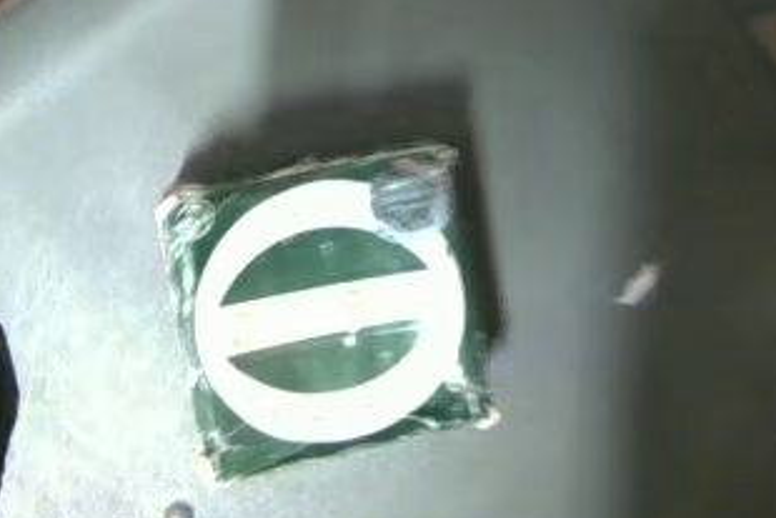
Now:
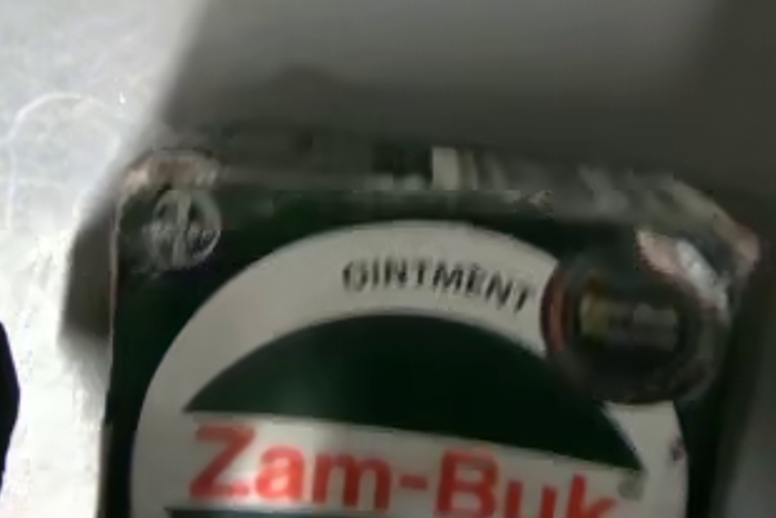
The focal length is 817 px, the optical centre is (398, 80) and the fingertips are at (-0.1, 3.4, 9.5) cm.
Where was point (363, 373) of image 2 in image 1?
[296, 264]
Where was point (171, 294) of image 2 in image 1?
[195, 253]
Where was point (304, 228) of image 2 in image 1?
[250, 204]
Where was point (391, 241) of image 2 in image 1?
[291, 197]
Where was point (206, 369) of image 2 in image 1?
[224, 283]
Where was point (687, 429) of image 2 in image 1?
[448, 239]
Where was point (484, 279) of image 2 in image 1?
[337, 202]
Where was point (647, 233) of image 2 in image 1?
[400, 160]
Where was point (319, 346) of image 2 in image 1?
[273, 257]
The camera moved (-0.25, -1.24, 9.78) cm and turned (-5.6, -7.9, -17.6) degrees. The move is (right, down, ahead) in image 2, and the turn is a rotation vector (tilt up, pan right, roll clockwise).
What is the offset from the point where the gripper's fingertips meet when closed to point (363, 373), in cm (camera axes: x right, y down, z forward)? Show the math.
In image 1: (296, 264)
Lens distortion: small
Corrected for the turn = (296, 264) rotated by (5.6, 7.9, 17.6) degrees = (371, 160)
Shift in y = 160 - 373 = -213 px
Pixels from centre = 160 - 80 = 80 px
Depth = (focal length × move down - pixels from centre × move ahead) / shift = (817 × (-1.24) - 80 × 9.78) / (-213) = (-1013.08 - 782.4) / (-213) = -1795.48 / (-213) = 8.4 cm
Right of the camera = (x - centre x) × depth / focal length = (363 - 398) × 8.4 / 817 = -0.4 cm
Down from the camera = (y - centre y) × depth / focal length = (373 - 80) × 8.4 / 817 = 3.0 cm
Offset = (right, down, depth) - fingertips = (-0.4, 3.0, 8.4) - (-0.1, 3.4, 9.5) = (-0.3, -0.4, -1.1) cm
If I closed now, would that point be between the fingertips? yes
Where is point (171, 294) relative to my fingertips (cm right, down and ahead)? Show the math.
In image 1: (195, 253)
Lens distortion: small
Corrected for the turn = (195, 253) rotated by (5.6, 7.9, 17.6) degrees = (283, 119)
Shift in y = 119 - 294 = -175 px
Pixels from centre = 119 - 80 = 39 px
Depth = (focal length × move down - pixels from centre × move ahead) / shift = (817 × (-1.24) - 39 × 9.78) / (-175) = (-1013.08 - 381.42) / (-175) = -1394.5 / (-175) = 8.0 cm
Right of the camera = (x - centre x) × depth / focal length = (171 - 398) × 8.0 / 817 = -2.2 cm
Down from the camera = (y - centre y) × depth / focal length = (294 - 80) × 8.0 / 817 = 2.1 cm
Offset = (right, down, depth) - fingertips = (-2.2, 2.1, 8.0) - (-0.1, 3.4, 9.5) = (-2.1, -1.3, -1.5) cm
If I closed now, would that point be between the fingertips? no
